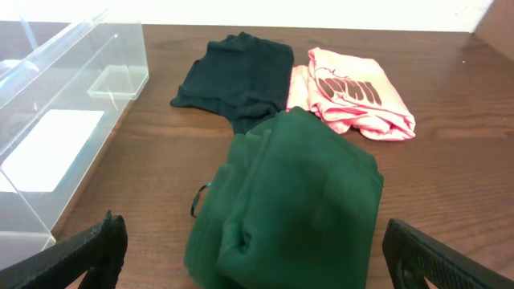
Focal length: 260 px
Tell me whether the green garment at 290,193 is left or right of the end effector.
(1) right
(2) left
1
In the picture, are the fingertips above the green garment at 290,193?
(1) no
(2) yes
1
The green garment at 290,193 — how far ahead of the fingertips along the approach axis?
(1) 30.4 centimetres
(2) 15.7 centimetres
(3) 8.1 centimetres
3
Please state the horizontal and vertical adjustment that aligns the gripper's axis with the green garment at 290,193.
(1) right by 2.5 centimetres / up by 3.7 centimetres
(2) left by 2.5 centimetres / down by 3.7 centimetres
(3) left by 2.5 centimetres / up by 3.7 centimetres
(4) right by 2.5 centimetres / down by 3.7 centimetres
4
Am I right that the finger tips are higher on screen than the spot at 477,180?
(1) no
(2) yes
1
